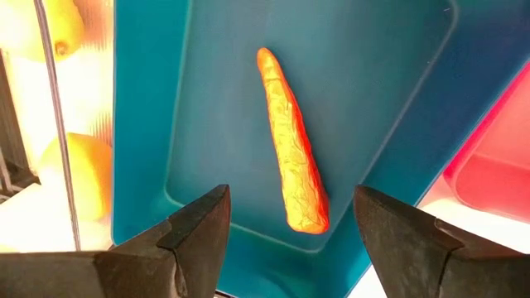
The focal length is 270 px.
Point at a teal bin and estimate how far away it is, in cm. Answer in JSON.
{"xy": [402, 66], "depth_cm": 18.2}
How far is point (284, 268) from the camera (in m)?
0.252
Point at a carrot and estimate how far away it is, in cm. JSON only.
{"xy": [302, 189], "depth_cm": 20.2}
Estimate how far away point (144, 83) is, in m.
0.173
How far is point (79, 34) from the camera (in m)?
0.188
